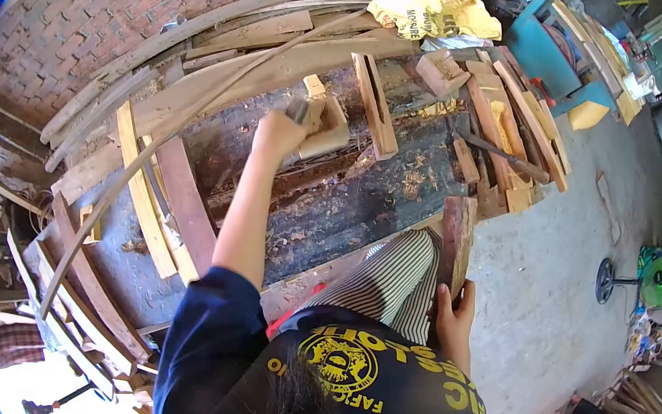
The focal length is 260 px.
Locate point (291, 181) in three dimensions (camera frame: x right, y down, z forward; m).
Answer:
(-0.109, -0.069, 0.716)

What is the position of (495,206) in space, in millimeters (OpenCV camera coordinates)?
(543, -4, 750)

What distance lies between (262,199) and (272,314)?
886mm

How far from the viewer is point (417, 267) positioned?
62.1cm

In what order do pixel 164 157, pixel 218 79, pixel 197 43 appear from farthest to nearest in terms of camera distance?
pixel 197 43 → pixel 218 79 → pixel 164 157

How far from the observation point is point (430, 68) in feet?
1.692

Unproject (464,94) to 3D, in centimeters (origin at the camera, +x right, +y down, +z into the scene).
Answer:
(34.7, -29.8, 58.3)

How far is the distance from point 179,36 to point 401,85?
101.6cm

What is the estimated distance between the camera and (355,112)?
1.787ft

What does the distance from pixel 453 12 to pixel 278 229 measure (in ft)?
4.503

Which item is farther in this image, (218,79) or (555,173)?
(218,79)

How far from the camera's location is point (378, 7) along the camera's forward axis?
3.199 feet

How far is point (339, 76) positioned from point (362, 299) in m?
0.498

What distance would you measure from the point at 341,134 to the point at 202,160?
302 mm

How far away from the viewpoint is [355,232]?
50.8cm

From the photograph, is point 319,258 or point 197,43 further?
point 197,43

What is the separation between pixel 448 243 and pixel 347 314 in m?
0.232

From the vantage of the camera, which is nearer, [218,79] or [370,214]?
[370,214]

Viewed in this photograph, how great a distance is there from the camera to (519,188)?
1.601 ft

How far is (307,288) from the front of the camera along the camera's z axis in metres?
1.136

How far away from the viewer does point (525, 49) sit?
1.137 meters

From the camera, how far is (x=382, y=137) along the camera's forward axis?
0.488 m

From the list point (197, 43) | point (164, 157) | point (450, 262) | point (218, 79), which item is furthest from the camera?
point (197, 43)
